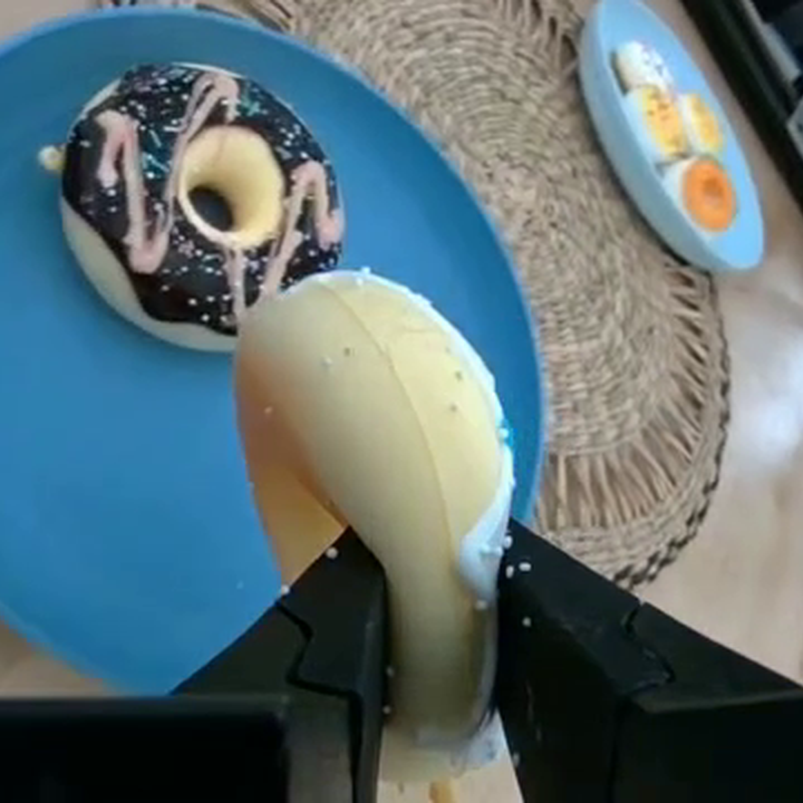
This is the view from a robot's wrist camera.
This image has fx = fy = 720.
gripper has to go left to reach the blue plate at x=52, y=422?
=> yes
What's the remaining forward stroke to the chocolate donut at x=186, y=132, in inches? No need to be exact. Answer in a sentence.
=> The forward distance from the fingertips along the gripper's axis to the chocolate donut at x=186, y=132 is 4 in.
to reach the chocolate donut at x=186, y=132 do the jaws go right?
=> no
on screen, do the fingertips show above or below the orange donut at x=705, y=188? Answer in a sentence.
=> The fingertips appear below the orange donut at x=705, y=188 in the picture.
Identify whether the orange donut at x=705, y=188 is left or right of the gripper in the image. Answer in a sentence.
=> Relative to my fingers, the orange donut at x=705, y=188 is on my right.
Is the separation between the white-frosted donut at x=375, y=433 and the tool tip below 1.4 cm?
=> no
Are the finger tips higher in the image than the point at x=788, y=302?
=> No.
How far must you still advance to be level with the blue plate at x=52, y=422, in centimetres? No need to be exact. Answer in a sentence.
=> The fingertips would draw level with the blue plate at x=52, y=422 after a forward move of 6 cm.
